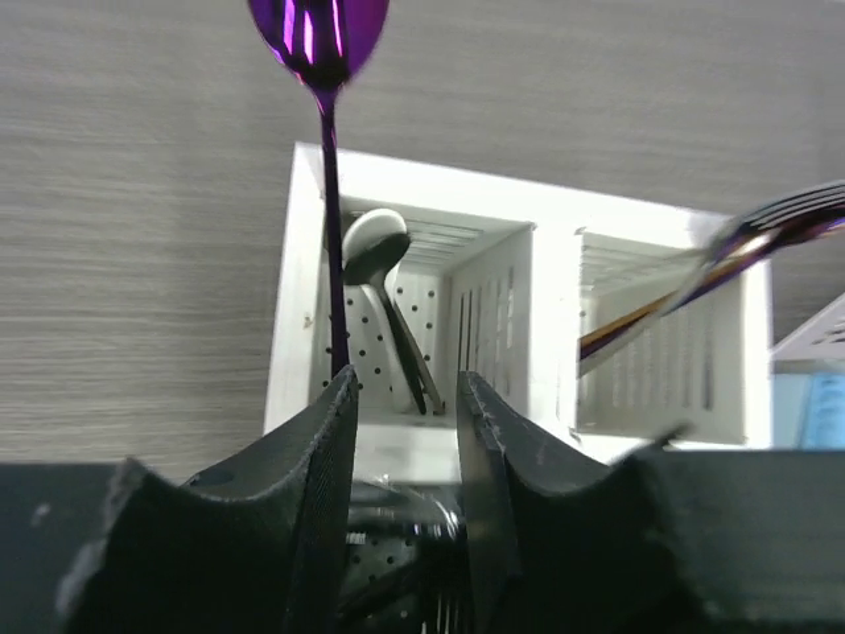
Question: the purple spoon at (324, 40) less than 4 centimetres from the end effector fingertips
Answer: no

